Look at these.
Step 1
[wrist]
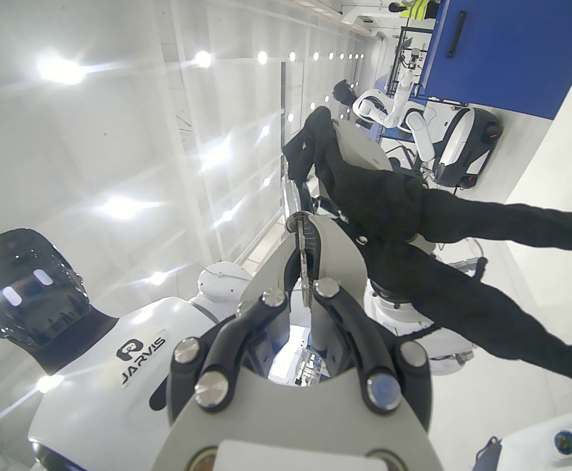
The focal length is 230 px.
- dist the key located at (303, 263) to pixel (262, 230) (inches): 222.8
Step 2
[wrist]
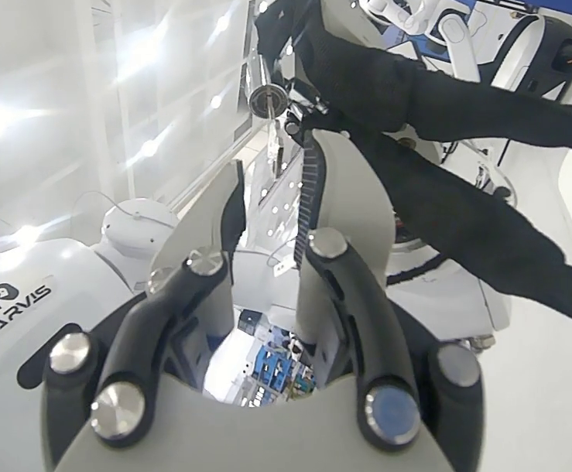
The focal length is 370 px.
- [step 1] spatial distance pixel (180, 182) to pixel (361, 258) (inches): 161.3
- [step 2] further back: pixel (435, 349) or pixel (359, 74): pixel (359, 74)
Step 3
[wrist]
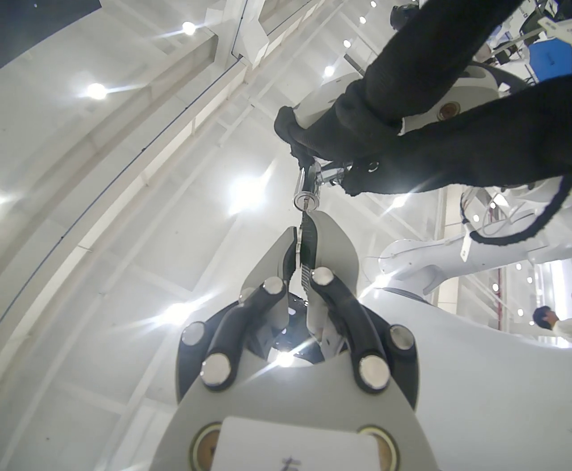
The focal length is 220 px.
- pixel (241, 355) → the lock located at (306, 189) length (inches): 4.3
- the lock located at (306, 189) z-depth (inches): 5.9
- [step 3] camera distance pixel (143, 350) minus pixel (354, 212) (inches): -47.6
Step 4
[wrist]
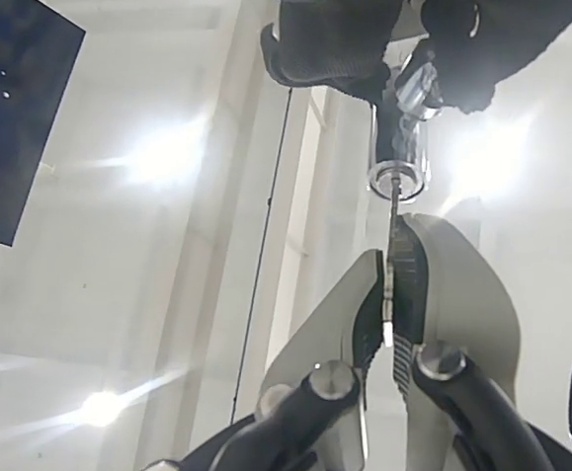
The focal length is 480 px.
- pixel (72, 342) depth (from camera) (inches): 153.3
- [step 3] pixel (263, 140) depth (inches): 149.9
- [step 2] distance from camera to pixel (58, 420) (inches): 2.7
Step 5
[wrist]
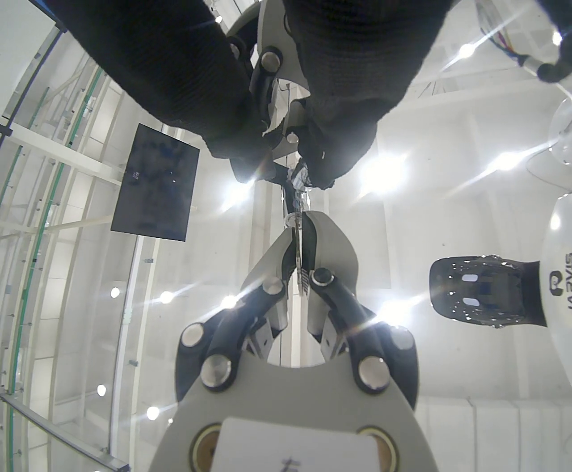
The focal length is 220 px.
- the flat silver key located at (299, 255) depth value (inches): 4.5
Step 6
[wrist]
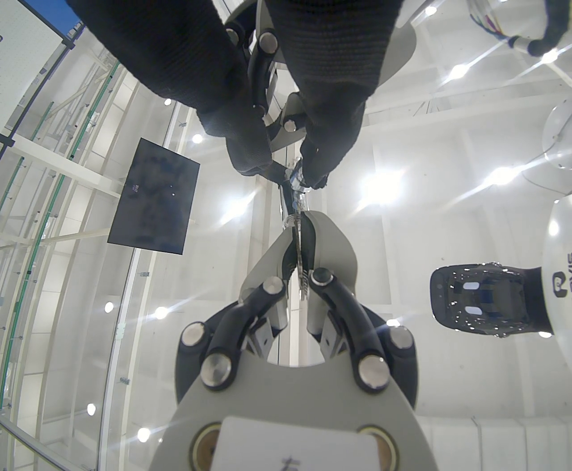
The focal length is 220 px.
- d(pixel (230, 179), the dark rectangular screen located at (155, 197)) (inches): 65.0
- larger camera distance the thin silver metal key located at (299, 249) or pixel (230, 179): pixel (230, 179)
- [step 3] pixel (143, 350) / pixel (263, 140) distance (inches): 149.0
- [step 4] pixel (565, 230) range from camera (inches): 122.8
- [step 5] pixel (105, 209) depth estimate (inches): 158.9
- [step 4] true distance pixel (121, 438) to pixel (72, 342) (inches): 32.3
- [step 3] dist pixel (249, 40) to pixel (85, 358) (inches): 209.5
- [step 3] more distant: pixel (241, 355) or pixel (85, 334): pixel (85, 334)
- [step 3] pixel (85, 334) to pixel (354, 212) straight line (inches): 180.1
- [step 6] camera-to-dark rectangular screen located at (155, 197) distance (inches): 109.6
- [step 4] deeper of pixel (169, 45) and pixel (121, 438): pixel (169, 45)
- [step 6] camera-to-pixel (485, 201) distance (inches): 113.1
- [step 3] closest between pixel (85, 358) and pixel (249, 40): pixel (85, 358)
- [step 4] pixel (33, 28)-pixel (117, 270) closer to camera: pixel (33, 28)
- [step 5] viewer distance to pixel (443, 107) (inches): 122.1
